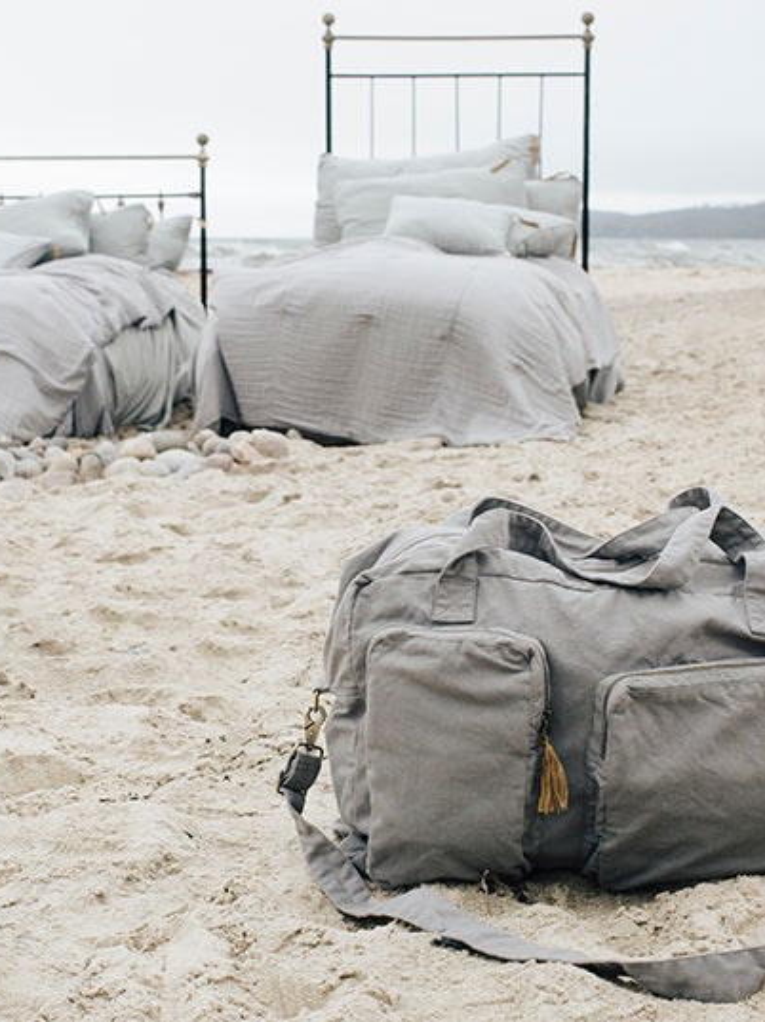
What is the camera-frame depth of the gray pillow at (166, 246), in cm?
525.8
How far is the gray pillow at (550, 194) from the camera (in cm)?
521.1
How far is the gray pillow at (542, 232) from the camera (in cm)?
454.3
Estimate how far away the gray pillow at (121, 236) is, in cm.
514.5
